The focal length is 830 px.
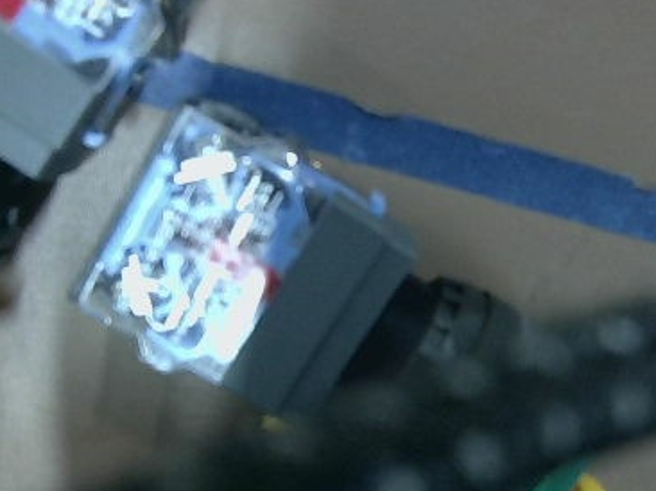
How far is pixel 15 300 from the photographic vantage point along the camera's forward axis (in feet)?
0.486

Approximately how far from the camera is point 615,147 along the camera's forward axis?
146 mm

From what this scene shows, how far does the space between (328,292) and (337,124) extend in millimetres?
37

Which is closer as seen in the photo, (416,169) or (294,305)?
(294,305)

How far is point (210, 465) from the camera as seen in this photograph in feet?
0.491

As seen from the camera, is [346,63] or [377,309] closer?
[377,309]

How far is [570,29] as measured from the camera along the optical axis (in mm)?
142

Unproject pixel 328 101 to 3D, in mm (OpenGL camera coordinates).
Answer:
(0, 24, -143)

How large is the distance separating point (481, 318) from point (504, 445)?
2.7 centimetres

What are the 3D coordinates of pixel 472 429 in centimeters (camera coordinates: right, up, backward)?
(2.5, -3.1, -13.9)

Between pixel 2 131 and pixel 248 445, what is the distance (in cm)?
6.9

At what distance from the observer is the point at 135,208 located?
11.8cm

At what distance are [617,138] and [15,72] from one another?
3.86 inches

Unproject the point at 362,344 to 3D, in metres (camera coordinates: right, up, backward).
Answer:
(0.005, -0.015, -0.126)

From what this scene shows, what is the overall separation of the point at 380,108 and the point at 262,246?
0.039 m

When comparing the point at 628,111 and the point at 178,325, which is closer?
the point at 178,325

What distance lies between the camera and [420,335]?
0.124 meters

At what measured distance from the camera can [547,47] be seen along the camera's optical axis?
0.467ft

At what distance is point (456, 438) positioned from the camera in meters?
0.139

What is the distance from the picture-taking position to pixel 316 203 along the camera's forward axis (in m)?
0.118
